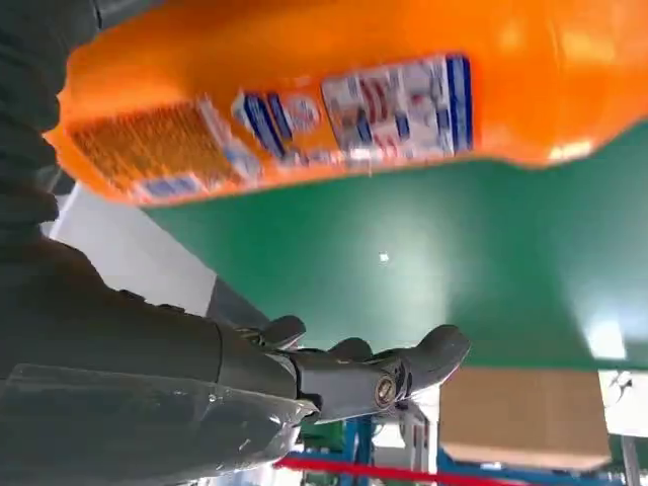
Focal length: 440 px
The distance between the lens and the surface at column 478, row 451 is 570 mm.
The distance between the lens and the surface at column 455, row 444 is 580 mm.
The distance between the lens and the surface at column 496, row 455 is 561 mm.
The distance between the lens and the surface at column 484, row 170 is 287 mm.
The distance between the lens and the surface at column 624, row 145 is 247 mm.
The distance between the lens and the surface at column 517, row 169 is 280 mm.
